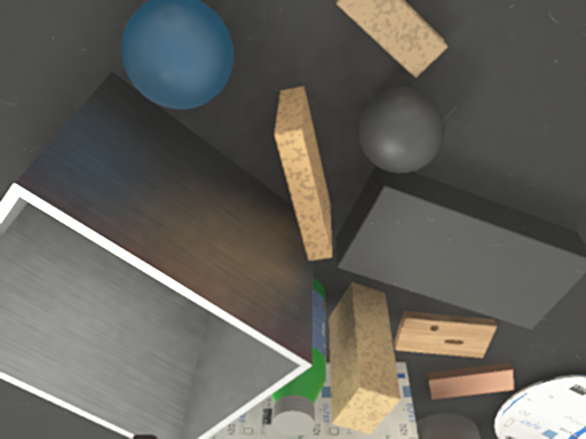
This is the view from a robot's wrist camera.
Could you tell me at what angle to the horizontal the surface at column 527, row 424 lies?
approx. 1°

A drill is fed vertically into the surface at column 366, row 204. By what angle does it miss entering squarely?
approx. 89°

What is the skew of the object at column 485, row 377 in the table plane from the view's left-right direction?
approx. 14°

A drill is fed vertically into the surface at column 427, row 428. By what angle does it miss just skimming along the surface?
approx. 1°

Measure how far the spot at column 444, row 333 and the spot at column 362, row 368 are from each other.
approx. 13.2 centimetres

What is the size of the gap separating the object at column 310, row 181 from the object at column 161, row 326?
approx. 0.9 centimetres

